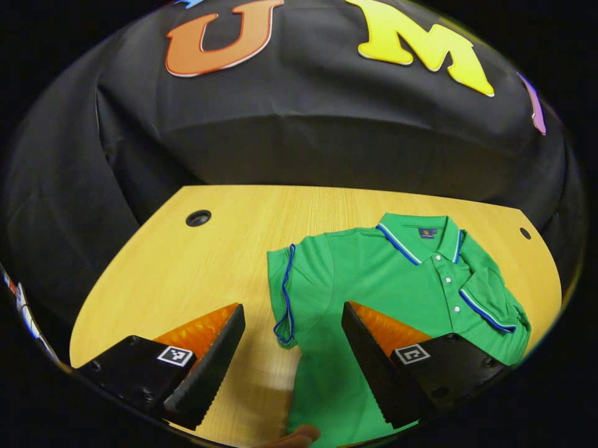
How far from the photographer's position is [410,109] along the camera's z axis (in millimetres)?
268

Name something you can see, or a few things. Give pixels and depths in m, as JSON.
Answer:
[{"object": "unfolded sleeve", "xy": [288, 292], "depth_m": 0.216}, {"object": "table", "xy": [199, 267], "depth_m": 0.244}, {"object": "green shirt", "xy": [392, 279], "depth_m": 0.226}]

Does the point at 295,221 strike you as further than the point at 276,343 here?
Yes

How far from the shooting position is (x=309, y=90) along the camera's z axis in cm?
27.9

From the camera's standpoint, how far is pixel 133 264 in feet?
0.777

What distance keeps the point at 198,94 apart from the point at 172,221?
0.301m

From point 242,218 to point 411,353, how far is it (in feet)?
1.059

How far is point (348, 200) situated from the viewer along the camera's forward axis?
378 mm

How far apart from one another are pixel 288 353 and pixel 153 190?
563 mm

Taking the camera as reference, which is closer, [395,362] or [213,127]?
[395,362]

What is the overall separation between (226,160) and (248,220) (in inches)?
6.96

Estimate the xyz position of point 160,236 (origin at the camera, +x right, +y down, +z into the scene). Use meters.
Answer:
(-0.248, 0.025, 0.295)

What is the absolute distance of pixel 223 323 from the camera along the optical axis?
10.9 centimetres

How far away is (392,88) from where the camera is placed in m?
0.247

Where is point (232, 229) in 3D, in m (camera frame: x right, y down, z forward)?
(-0.109, 0.011, 0.311)

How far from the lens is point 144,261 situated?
0.806 ft

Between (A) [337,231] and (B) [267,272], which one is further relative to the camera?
(A) [337,231]

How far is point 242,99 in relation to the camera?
0.295 m
